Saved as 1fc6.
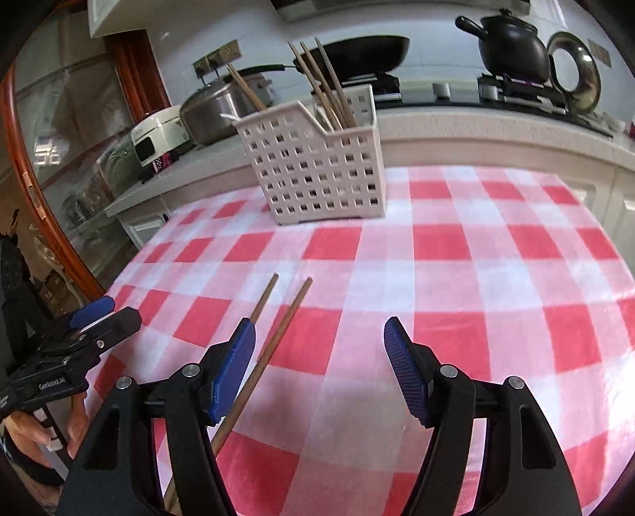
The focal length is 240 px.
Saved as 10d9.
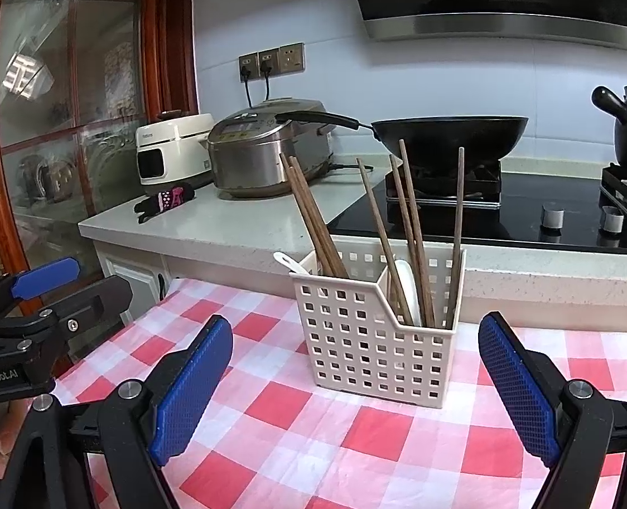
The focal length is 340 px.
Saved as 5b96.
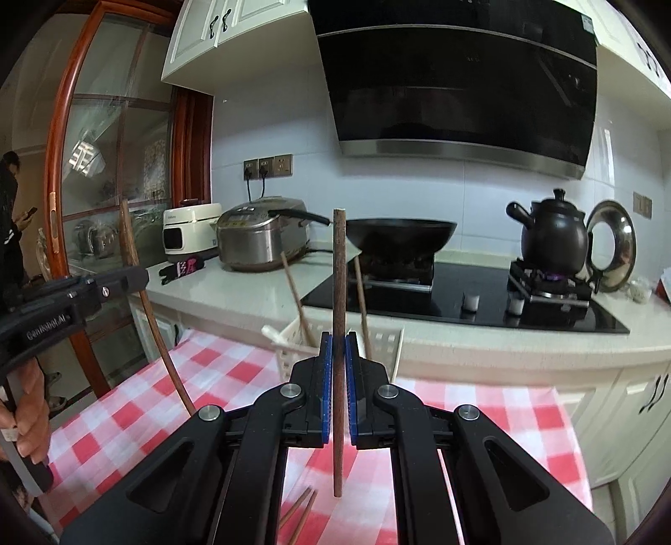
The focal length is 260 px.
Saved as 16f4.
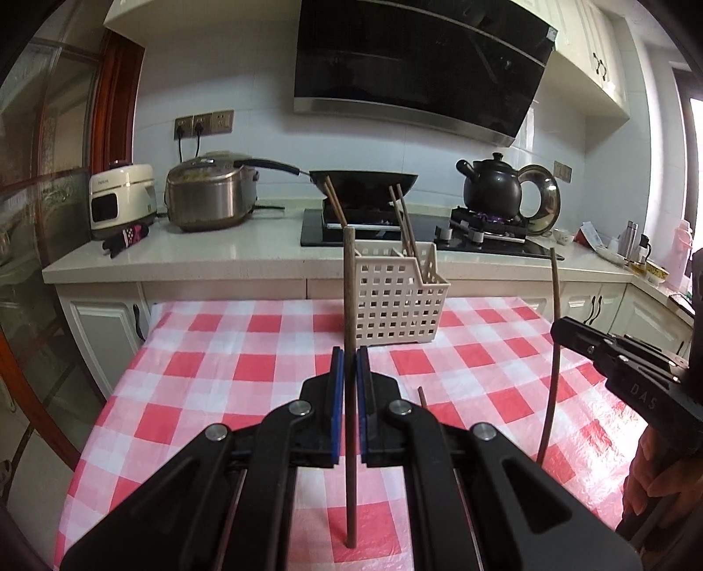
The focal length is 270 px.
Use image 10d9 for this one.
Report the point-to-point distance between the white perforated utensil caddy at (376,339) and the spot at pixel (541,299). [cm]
21.6
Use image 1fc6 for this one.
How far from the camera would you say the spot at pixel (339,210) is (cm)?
28.3
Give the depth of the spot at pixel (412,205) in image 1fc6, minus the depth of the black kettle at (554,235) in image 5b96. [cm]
-17.6
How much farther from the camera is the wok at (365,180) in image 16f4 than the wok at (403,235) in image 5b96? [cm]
9.3
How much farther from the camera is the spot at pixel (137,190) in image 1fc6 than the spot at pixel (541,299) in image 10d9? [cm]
20.8
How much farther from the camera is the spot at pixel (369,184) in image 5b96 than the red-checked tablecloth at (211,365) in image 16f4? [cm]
58.2
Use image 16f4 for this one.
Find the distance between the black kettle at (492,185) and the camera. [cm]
72.2
